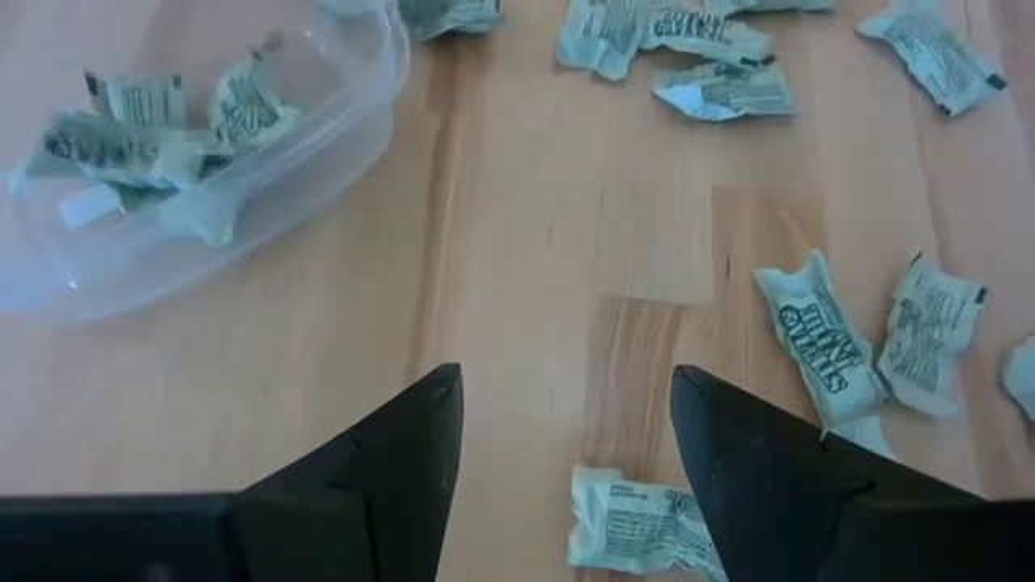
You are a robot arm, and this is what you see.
<question>Is there more horizontal room between the green-white packet at pixel (720, 91) and the left edge of the photo than between it and the right edge?</question>
<answer>yes</answer>
<question>With a dark bar growing down from the image's top, would the green-white packet at pixel (720, 91) stay uncovered longer than the pale green packet at pixel (828, 348)?</question>
<answer>no</answer>
